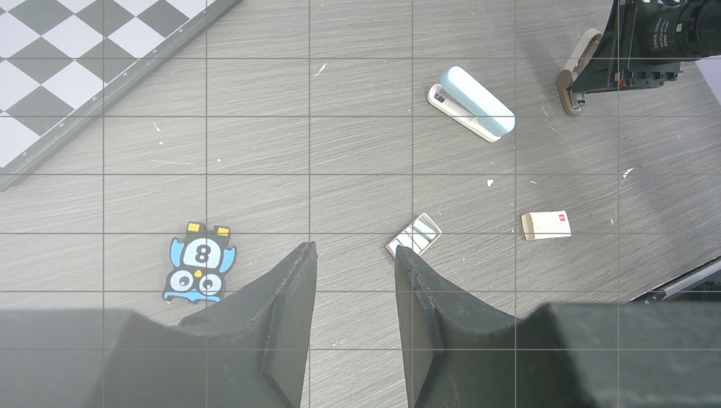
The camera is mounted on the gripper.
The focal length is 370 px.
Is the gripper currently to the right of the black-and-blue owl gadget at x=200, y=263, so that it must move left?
yes
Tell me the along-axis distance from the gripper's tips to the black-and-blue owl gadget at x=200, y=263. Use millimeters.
81mm
